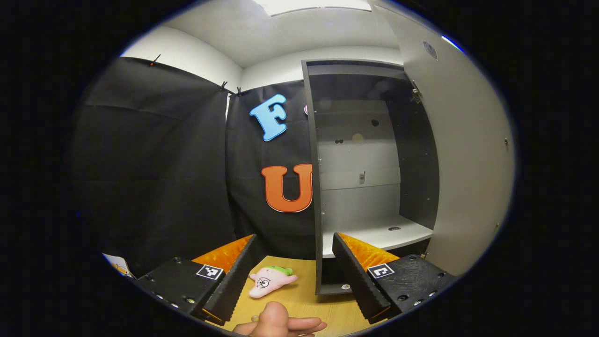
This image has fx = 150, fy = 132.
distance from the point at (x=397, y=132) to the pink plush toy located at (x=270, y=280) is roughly 92.9 cm
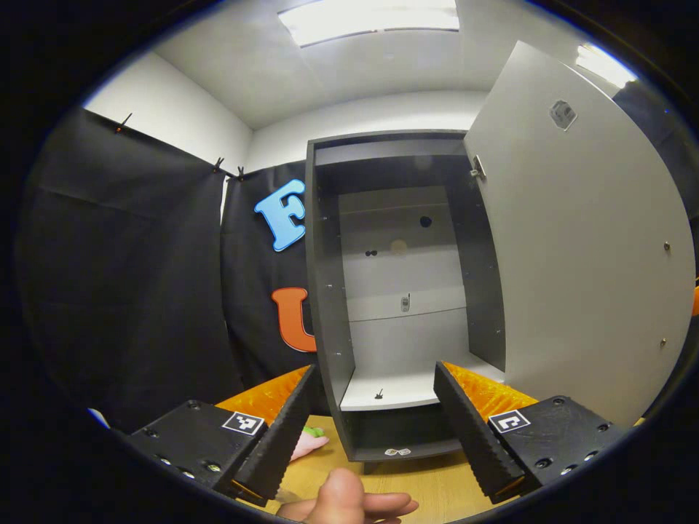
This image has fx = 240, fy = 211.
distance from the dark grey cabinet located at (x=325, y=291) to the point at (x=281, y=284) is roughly 59.0 cm
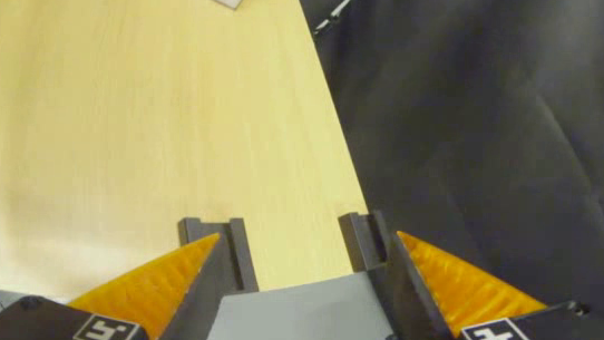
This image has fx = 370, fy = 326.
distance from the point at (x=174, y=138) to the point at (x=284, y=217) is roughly 13.2 cm
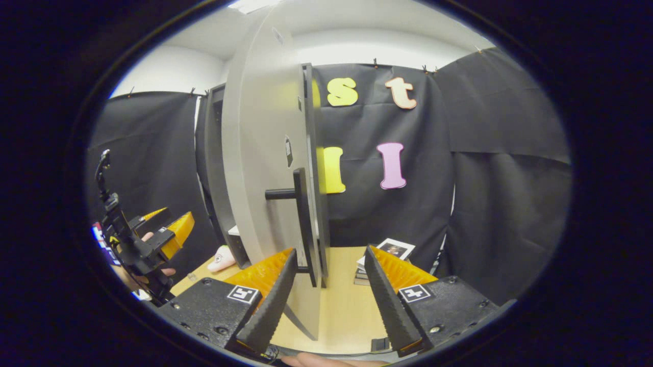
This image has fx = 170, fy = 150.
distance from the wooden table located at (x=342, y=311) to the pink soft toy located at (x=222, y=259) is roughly 63.4 cm
